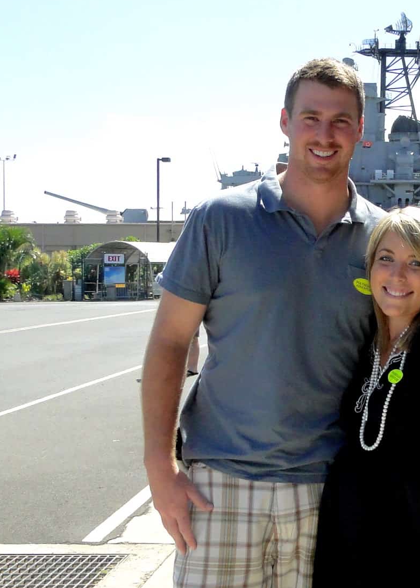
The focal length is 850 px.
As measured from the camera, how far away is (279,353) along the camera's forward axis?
2404mm

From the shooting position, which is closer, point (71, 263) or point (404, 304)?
point (404, 304)

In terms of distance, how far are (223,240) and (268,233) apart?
0.43 feet

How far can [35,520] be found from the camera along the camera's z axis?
5.97 meters

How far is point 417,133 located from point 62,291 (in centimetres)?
2707

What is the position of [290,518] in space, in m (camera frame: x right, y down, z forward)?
(0.23, 0.64, 2.41)

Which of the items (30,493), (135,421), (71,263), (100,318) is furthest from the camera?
(71,263)

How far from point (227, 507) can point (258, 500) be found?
9cm

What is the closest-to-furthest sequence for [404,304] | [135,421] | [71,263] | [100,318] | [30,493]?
[404,304] → [30,493] → [135,421] → [100,318] → [71,263]

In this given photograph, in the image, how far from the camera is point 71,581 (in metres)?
4.74

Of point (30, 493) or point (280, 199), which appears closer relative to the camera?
point (280, 199)

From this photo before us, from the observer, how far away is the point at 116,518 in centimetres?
597

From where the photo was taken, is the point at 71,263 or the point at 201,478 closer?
the point at 201,478

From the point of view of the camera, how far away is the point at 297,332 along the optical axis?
7.91 ft

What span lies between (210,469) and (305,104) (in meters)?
1.11

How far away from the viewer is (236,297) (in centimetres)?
243

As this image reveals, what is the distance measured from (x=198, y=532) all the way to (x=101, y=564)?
111 inches

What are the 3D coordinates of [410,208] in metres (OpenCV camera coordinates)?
(0.58, -0.25, 2.47)

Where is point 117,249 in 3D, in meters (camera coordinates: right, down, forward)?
(-5.11, -2.43, 47.57)

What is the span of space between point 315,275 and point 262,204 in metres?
0.26

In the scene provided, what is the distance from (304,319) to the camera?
7.93 feet

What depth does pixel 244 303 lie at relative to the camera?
7.95 feet

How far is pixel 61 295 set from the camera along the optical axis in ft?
165
